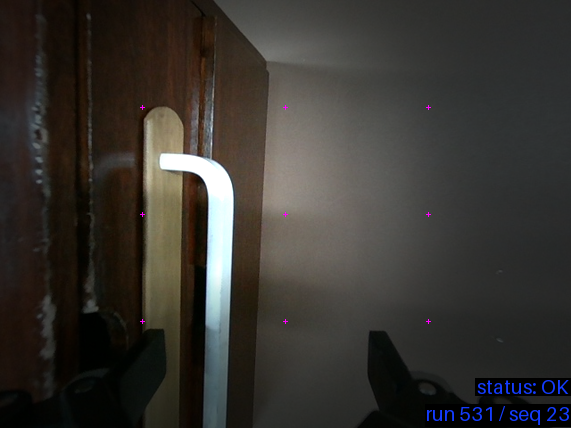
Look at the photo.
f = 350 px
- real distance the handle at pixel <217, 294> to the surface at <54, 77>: 4 in
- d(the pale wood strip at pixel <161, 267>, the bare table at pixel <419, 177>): 8 in
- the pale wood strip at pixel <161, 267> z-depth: 6 in
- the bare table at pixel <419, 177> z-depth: 11 in
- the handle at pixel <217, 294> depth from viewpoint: 6 in
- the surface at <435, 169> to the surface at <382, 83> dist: 3 in
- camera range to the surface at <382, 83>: 11 in
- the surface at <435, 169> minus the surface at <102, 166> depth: 6 in
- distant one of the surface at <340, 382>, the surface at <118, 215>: the surface at <340, 382>
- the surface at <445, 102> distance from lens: 10 in
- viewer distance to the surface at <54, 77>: 4 in
